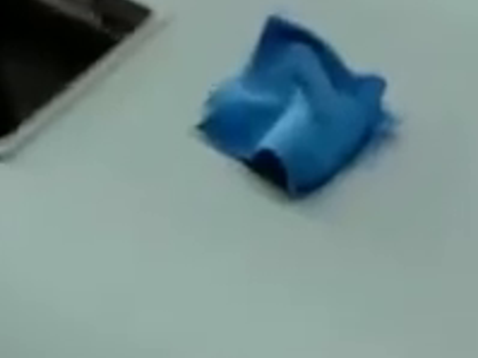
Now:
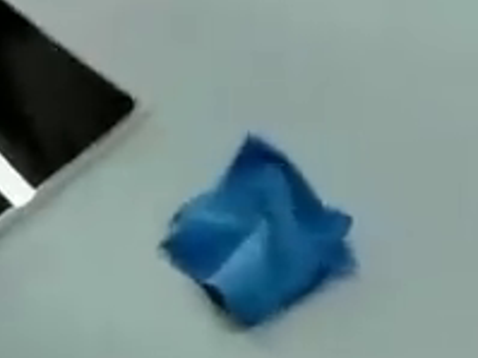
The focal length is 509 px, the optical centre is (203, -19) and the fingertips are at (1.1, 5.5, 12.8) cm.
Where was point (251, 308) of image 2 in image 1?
[308, 167]
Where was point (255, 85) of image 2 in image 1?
out of view
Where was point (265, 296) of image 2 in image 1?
[320, 154]
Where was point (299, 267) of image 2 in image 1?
[346, 126]
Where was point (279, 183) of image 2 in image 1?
[309, 58]
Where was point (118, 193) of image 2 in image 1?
[144, 90]
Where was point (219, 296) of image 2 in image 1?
[270, 161]
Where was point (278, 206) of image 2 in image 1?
[313, 77]
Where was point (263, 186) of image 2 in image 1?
[292, 62]
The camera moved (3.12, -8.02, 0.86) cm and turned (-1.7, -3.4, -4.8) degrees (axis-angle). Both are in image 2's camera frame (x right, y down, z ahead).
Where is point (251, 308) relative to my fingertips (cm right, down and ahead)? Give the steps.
Match in image 1: (308, 167)
Lens distortion: too large to triangulate
Estimated depth ≈ 22.8 cm
Right of the camera ≈ 2.5 cm
Down from the camera ≈ 17.3 cm
Offset = (right, down, depth) − fingertips = (2.5, 17.3, 22.8) − (1.1, 5.5, 12.8) = (1.4, 11.8, 10.0) cm
Between the fingers? no
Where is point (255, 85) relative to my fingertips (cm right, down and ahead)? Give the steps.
Match in image 1: out of view, so can't triangulate
Estimated depth ≈ 38.9 cm
Right of the camera ≈ 4.1 cm
Down from the camera ≈ 8.1 cm
Offset = (right, down, depth) − fingertips = (4.1, 8.1, 38.9) − (1.1, 5.5, 12.8) = (3.0, 2.6, 26.1) cm
Between the fingers? no
